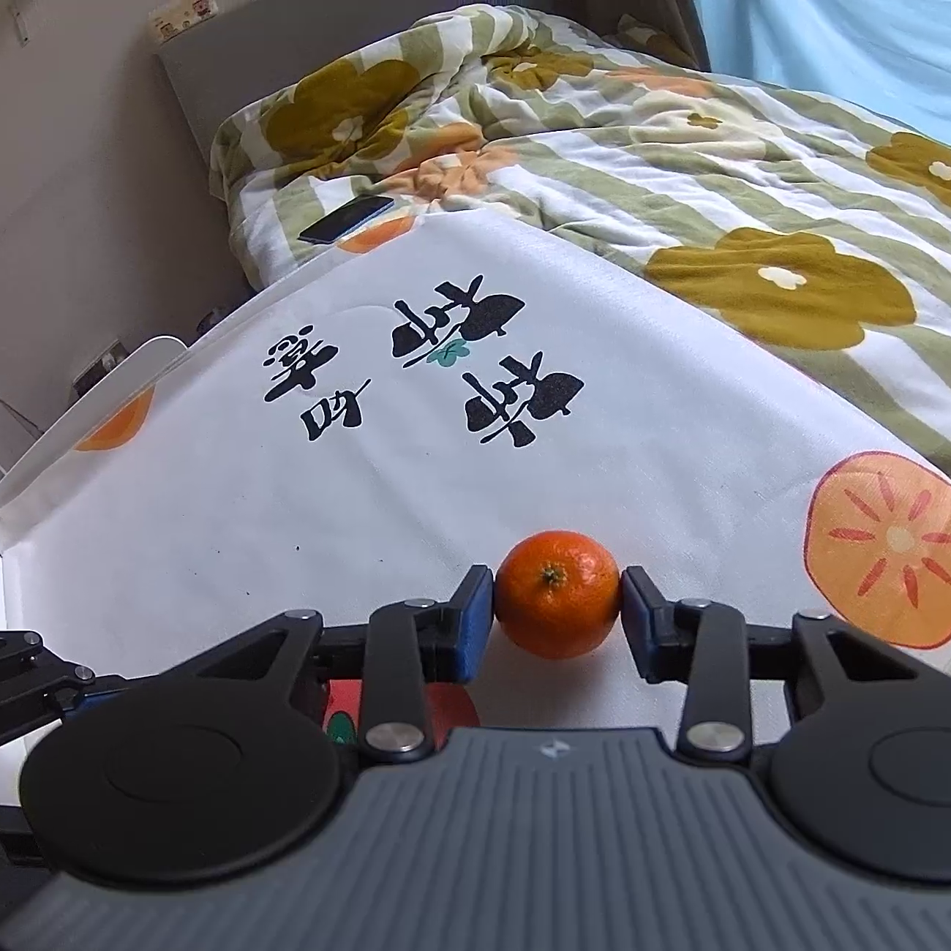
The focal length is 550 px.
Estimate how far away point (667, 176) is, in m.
0.72
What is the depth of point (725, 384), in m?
0.23
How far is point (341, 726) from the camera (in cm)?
15.3
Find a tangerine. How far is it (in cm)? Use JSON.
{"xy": [559, 579], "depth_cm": 13.2}
